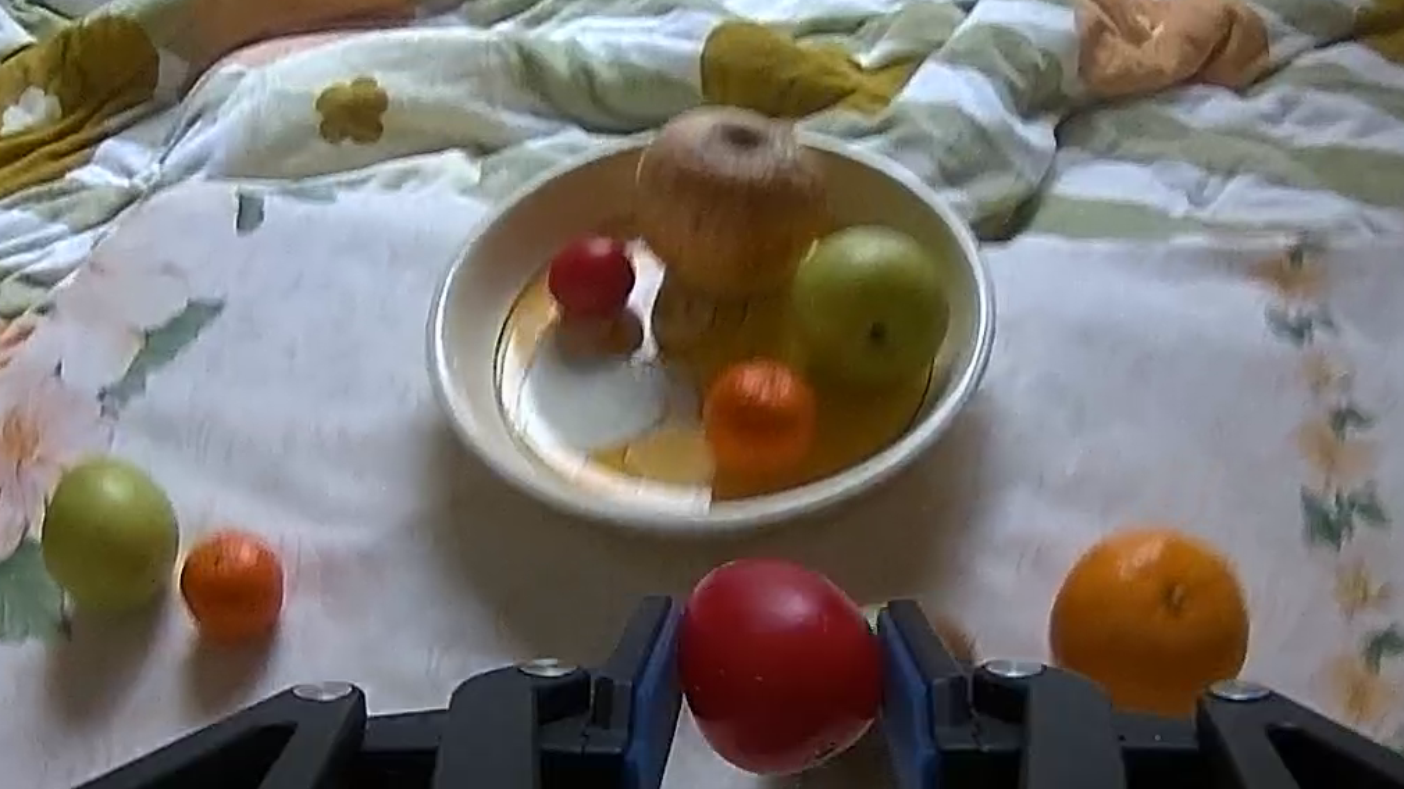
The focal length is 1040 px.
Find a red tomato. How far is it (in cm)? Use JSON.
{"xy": [776, 654], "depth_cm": 12.6}
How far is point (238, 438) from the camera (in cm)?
35.6
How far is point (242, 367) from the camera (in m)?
0.381
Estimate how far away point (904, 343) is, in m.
0.331
